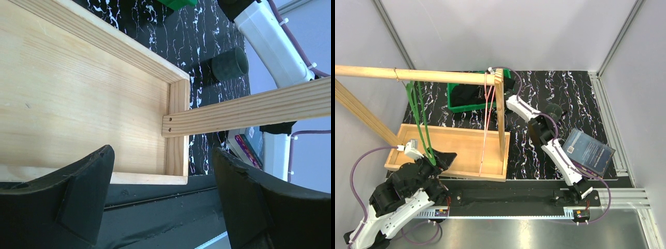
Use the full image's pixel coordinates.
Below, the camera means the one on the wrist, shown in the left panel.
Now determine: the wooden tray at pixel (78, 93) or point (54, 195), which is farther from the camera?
I'd go with the wooden tray at pixel (78, 93).

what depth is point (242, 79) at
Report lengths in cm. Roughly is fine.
83 cm or so.

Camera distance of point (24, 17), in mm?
Looks like 267 mm.

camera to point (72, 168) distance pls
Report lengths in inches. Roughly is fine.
Close to 4 in.

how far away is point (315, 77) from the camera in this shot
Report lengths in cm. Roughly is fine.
It's about 39 cm away.

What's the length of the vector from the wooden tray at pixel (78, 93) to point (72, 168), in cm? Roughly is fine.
About 23 cm.

